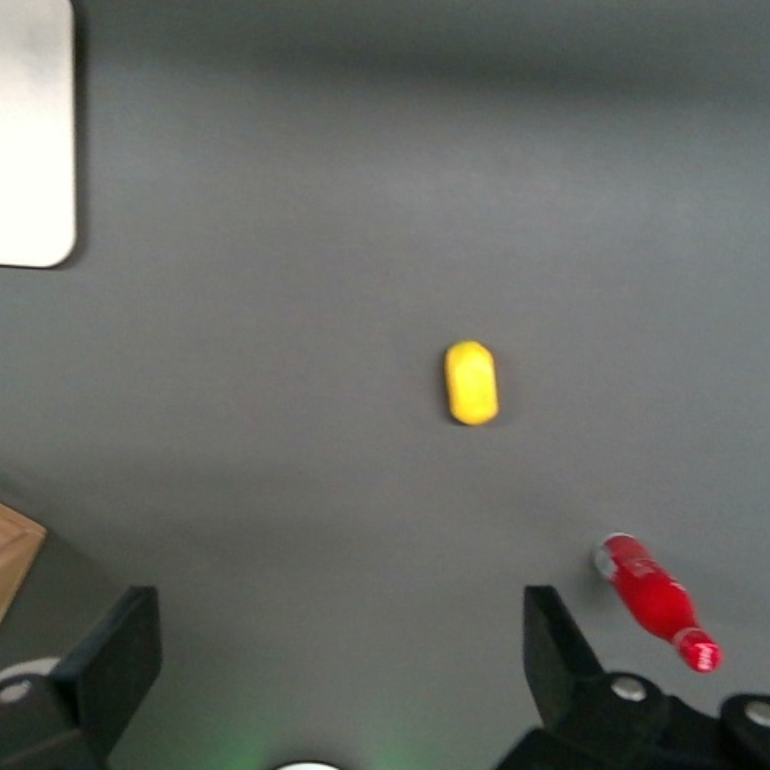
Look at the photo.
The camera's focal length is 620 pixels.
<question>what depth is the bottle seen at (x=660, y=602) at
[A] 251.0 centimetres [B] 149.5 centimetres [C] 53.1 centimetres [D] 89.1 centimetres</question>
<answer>[C]</answer>
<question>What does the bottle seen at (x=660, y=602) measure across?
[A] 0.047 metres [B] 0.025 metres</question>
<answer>[A]</answer>
